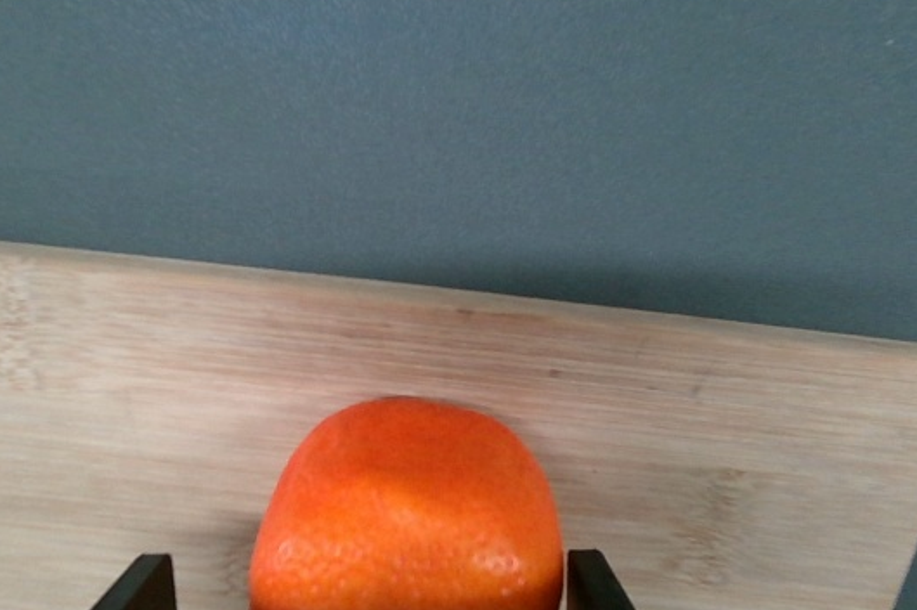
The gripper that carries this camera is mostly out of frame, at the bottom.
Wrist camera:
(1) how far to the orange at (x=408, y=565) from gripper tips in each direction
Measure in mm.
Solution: right by 9; up by 24; back by 39
